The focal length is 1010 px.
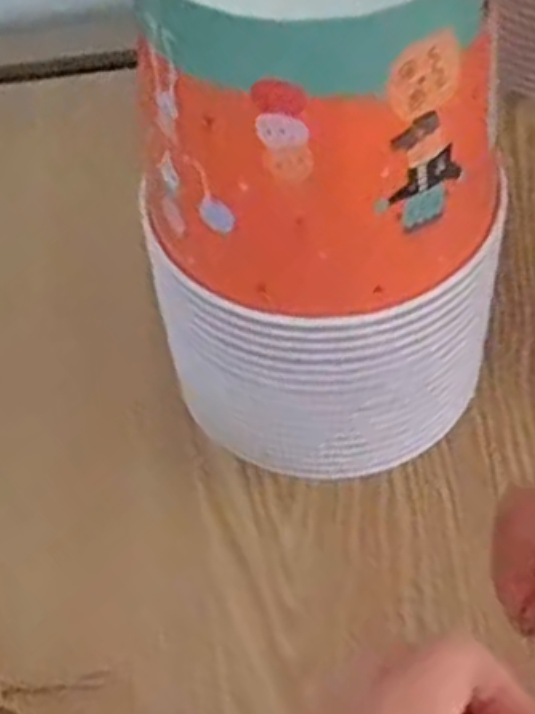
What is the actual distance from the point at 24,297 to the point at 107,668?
0.23m

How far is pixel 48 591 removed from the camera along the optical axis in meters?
0.48

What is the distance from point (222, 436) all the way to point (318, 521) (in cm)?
6.4

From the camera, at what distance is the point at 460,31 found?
0.34 metres

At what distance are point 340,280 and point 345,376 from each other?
113 mm

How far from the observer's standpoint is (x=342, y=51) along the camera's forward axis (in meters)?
0.32

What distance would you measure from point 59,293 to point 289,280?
23.9cm

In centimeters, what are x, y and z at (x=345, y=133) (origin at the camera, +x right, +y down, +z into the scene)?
(2.7, -7.7, 34.2)

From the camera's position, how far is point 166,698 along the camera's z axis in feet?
1.47

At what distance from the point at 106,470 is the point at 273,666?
0.448 feet

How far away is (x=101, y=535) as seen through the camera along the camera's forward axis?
501 mm

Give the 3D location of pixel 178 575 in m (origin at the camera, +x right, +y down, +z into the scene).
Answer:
(-0.042, 0.104, 0.486)

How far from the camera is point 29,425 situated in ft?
1.79

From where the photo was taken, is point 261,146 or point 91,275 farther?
point 91,275

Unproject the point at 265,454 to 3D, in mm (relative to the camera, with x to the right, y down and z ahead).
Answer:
(-1, 48, 505)

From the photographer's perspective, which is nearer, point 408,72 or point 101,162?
point 408,72

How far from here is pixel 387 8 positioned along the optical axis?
317 millimetres

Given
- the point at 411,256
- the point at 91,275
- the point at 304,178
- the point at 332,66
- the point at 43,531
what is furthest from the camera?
the point at 91,275

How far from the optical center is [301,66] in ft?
1.05

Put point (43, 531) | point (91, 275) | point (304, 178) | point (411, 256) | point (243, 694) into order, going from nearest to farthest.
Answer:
point (304, 178), point (411, 256), point (243, 694), point (43, 531), point (91, 275)

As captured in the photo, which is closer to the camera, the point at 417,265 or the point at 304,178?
the point at 304,178

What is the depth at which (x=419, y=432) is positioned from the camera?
0.50 m

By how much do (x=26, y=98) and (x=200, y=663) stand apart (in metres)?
0.41
